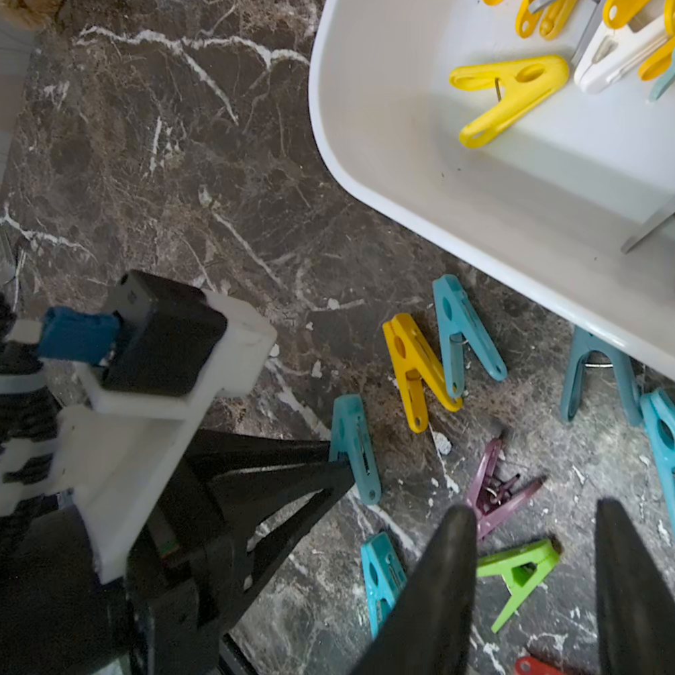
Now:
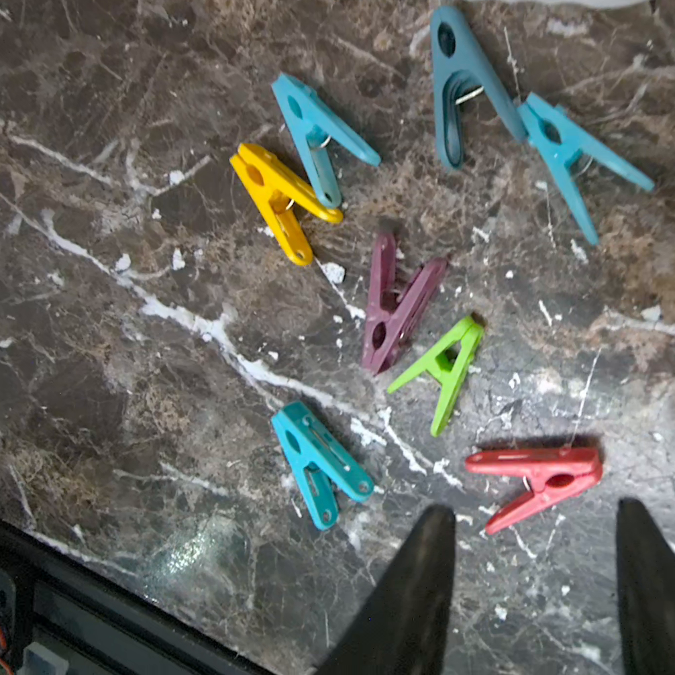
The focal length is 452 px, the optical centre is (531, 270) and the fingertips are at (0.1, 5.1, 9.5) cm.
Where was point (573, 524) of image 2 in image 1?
out of view
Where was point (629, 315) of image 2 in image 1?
out of view
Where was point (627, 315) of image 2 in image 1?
out of view
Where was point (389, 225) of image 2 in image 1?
[499, 427]
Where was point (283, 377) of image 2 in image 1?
[377, 506]
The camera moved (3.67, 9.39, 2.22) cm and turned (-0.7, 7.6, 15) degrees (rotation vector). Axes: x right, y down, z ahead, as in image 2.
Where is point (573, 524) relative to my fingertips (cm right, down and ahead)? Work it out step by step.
In image 1: out of view, so can't triangulate
Depth by eye ≈ 18.8 cm
Right of the camera ≈ 1.7 cm
Down from the camera ≈ 9.9 cm
Offset = (right, down, depth) - fingertips = (1.7, 9.9, 18.8) - (0.1, 5.1, 9.5) = (1.6, 4.8, 9.3) cm
Would closing now pinch that exact spot? no
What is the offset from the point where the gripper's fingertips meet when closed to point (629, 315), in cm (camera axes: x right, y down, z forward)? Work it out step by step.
In image 1: out of view, so can't triangulate
Depth by eye ≈ 17.5 cm
Right of the camera = (x - centre x) × depth / focal length = (629 - 531) × 17.5 / 452 = 3.8 cm
Down from the camera = (y - centre y) × depth / focal length = (315 - 270) × 17.5 / 452 = 1.7 cm
Offset = (right, down, depth) - fingertips = (3.8, 1.7, 17.5) - (0.1, 5.1, 9.5) = (3.7, -3.4, 8.0) cm
Would closing now pinch that exact spot? no
